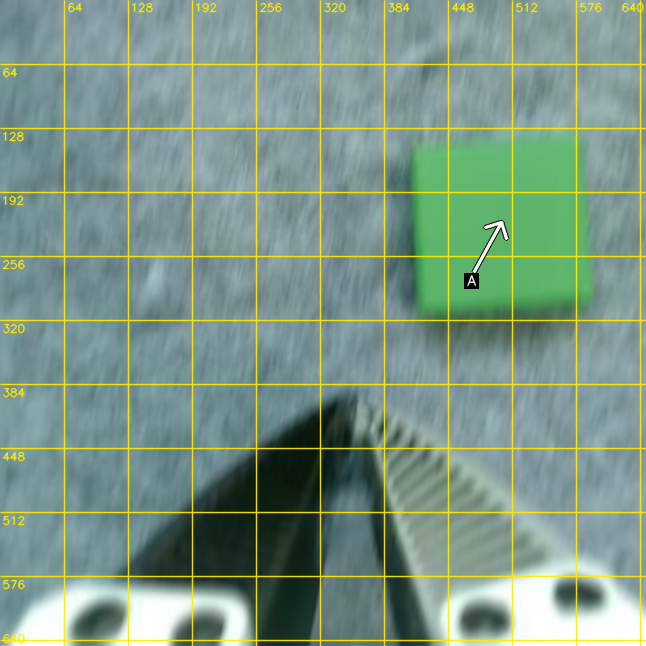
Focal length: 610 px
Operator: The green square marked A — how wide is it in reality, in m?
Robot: roughly 0.034 m
